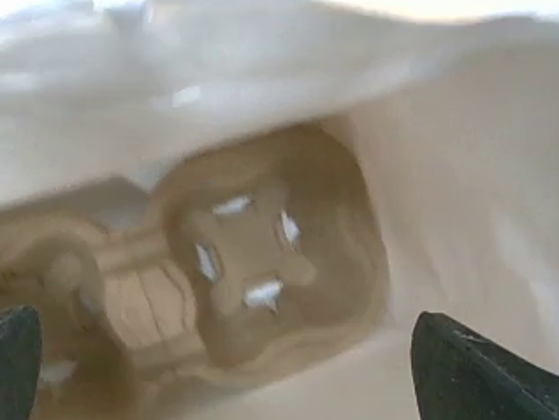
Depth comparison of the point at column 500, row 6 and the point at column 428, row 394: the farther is the point at column 500, row 6.
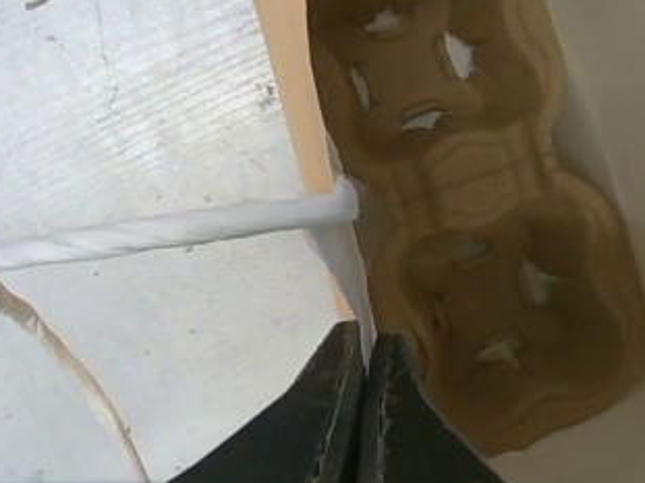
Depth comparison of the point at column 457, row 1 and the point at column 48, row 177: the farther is the point at column 48, row 177.
